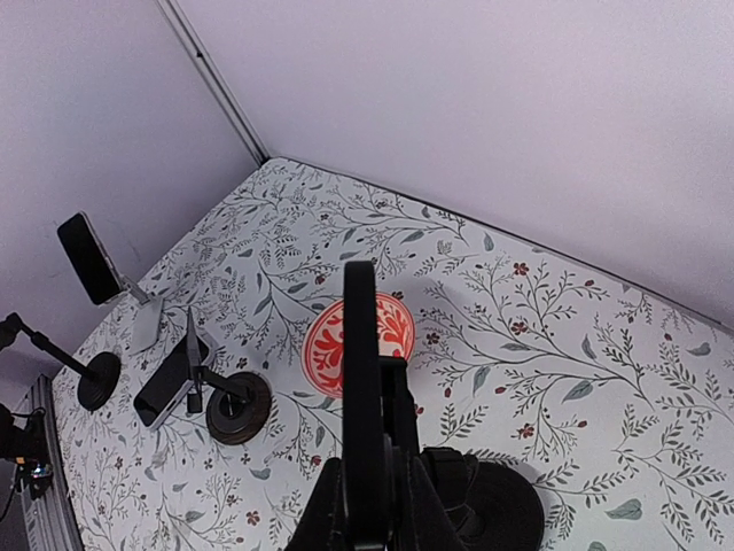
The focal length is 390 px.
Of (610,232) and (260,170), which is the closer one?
(610,232)

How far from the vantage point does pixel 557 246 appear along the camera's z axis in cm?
41.8

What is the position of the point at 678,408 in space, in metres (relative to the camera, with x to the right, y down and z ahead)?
(0.274, 0.119, 0.255)

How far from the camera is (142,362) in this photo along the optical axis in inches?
21.49

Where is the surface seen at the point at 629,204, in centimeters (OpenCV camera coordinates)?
(24.2, -6.3, 30.4)

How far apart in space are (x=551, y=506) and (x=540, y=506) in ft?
0.052

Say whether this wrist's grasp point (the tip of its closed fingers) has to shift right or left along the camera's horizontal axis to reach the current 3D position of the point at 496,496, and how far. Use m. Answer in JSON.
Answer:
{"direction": "right", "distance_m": 0.101}

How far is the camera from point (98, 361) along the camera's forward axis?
1.874ft

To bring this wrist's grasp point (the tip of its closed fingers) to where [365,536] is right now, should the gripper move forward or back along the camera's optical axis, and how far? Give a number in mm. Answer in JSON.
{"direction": "back", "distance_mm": 34}

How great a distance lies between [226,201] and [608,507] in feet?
2.612

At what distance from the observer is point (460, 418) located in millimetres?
335

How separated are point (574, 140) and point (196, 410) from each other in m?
0.449

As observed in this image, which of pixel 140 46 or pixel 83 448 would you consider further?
pixel 140 46

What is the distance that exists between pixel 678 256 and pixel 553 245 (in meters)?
0.153

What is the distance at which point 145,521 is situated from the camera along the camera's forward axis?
0.361 m

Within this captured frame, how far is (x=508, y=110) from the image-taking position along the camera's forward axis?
1.101 feet

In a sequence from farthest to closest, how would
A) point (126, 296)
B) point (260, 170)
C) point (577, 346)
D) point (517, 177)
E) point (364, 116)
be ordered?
point (260, 170), point (126, 296), point (364, 116), point (517, 177), point (577, 346)

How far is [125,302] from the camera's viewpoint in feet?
2.229

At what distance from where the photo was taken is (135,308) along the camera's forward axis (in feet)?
2.136

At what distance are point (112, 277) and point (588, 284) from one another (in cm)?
64.8

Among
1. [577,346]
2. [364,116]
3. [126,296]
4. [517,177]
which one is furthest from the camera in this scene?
[126,296]

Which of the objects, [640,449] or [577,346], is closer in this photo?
[640,449]

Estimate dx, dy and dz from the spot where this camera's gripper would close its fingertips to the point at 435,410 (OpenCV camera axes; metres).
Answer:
(0.062, 0.077, 0.256)

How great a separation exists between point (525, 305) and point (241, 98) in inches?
26.45

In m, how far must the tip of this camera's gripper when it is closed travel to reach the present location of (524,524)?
0.240

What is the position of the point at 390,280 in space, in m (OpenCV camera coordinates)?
(0.027, 0.009, 0.471)

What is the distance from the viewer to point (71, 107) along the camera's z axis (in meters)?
0.544
